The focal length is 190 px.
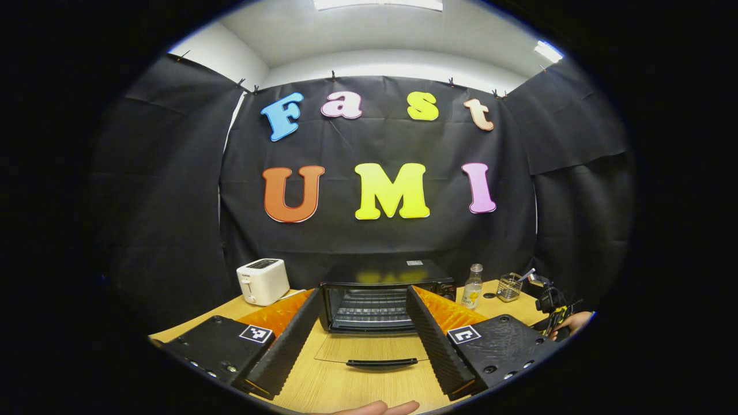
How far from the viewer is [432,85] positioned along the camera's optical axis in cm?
86.7

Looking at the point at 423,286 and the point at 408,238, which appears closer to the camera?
the point at 423,286

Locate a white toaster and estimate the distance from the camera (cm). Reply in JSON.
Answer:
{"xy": [263, 280], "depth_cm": 48.7}

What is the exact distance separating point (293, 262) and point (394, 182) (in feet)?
1.99

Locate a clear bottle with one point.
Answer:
[472,286]

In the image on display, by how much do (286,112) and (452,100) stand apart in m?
0.98

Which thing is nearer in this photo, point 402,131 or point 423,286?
point 423,286

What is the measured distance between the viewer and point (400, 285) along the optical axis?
36.6 cm

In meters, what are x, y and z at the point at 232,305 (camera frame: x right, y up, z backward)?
(-0.485, -0.391, -0.448)

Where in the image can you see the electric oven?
[383,297]

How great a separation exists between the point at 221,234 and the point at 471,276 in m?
1.08

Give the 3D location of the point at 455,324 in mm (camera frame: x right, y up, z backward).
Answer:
(49, -71, -74)

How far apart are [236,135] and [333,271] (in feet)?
3.12

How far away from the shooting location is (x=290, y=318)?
3.42 inches

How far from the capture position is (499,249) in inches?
28.24

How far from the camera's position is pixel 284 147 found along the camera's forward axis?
0.82m

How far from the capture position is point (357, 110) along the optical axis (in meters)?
0.85

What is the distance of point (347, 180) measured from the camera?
800 millimetres

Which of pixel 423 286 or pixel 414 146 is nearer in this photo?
pixel 423 286

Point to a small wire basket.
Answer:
(508, 287)

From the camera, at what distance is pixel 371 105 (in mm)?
854

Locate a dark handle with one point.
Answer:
(380, 362)
